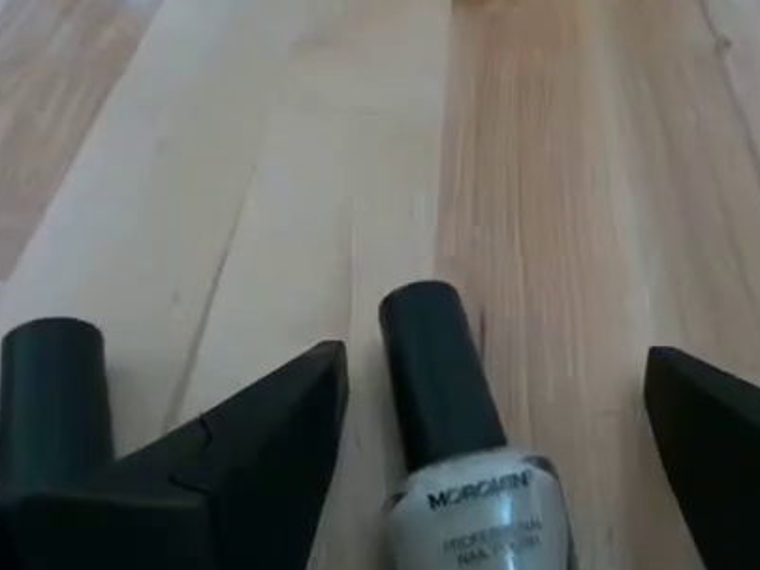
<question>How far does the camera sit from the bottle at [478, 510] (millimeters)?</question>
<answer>84</answer>
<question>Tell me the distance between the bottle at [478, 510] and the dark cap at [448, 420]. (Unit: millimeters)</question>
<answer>15</answer>
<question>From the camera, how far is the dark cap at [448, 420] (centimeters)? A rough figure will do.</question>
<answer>9</answer>
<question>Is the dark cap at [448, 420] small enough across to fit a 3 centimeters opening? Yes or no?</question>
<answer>yes</answer>
